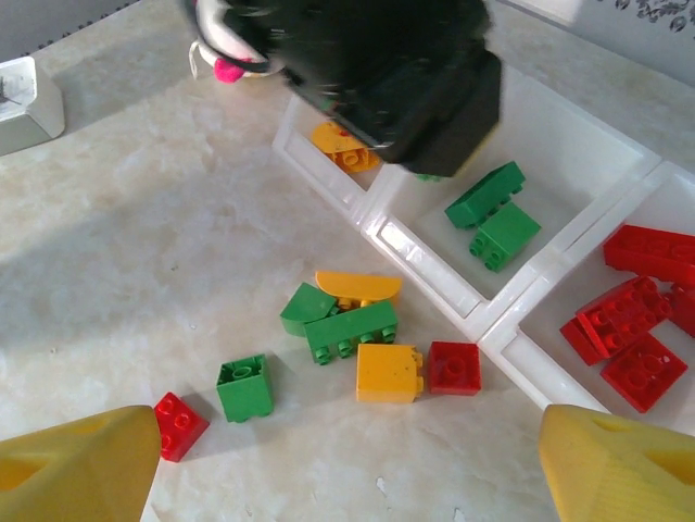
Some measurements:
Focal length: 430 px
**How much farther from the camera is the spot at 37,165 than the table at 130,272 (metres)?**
My estimate is 0.064 metres.

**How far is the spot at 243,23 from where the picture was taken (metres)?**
Its depth is about 0.141 metres.

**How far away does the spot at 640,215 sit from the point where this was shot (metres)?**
About 0.324 metres.

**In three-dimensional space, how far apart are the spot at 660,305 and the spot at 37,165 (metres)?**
About 0.551 metres apart.

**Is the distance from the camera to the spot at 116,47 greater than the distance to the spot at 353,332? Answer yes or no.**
Yes

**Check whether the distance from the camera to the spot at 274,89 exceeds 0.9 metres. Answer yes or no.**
No

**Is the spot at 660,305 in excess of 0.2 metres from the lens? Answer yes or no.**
Yes

